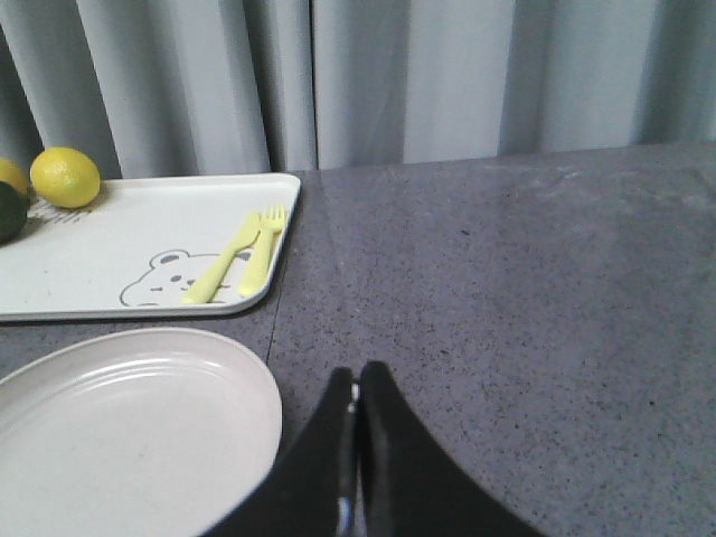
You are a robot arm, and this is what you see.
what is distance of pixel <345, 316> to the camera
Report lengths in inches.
16.7 in

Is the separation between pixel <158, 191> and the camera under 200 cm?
yep

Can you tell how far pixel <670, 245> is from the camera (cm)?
48.5 cm

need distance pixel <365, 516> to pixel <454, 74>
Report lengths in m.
0.628 m

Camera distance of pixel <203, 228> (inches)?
22.1 in

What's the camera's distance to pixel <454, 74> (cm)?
65.5 cm

